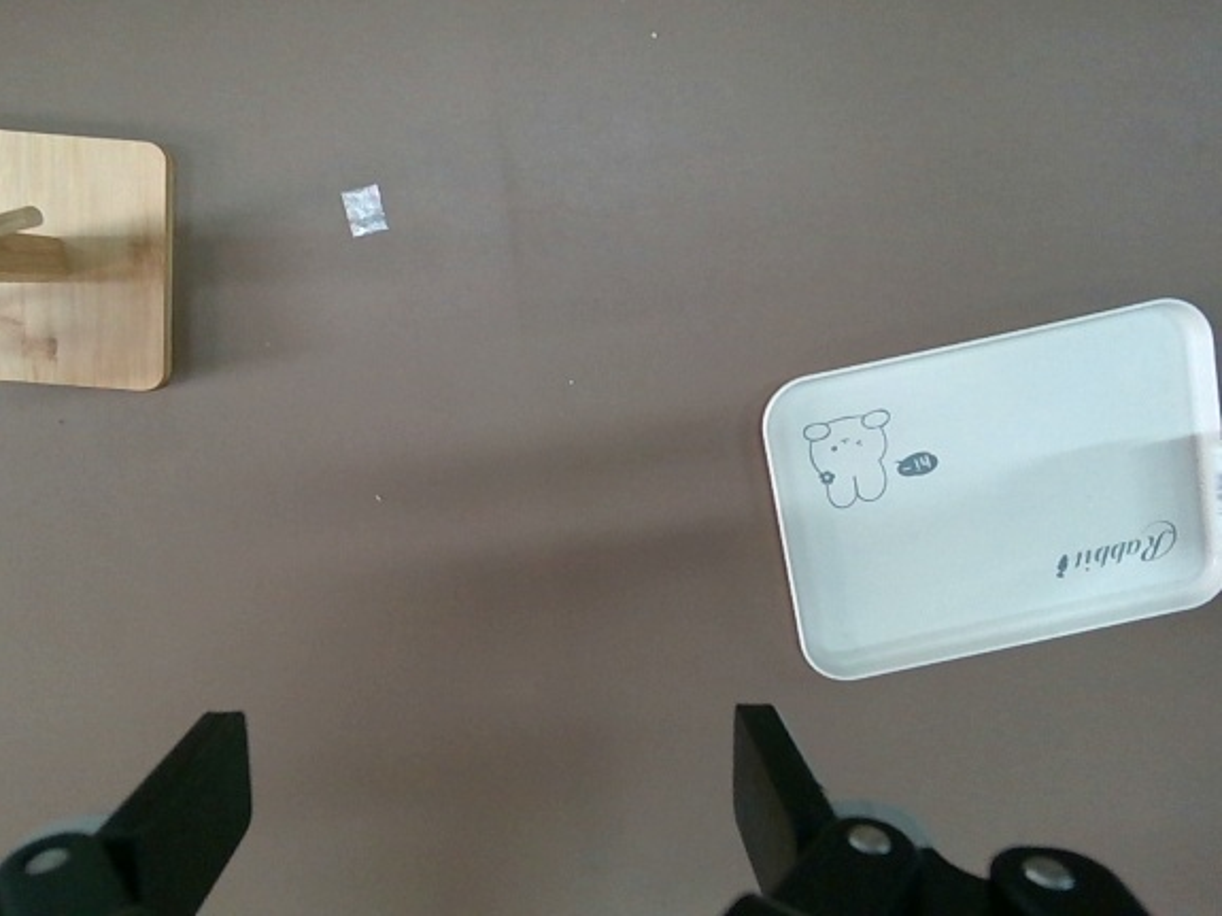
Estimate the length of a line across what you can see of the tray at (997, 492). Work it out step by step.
Physical span ≈ 21.5 cm
Opposite edges: (975, 344), (1038, 639)
Apparent span = √((1038 − 975)² + (639 − 344)²) = 302 px
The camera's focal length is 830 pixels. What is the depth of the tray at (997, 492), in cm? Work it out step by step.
Distance = focal length × physical span ÷ apparent span = 830 × 21.5 ÷ 302 = 59.1 cm
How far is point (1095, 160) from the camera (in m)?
0.536
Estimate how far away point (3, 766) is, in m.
0.589
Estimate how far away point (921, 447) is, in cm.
55.9
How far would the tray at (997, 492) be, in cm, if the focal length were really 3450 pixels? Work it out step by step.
Distance = focal length × physical span ÷ apparent span = 3450 × 21.5 ÷ 302 = 245.6 cm
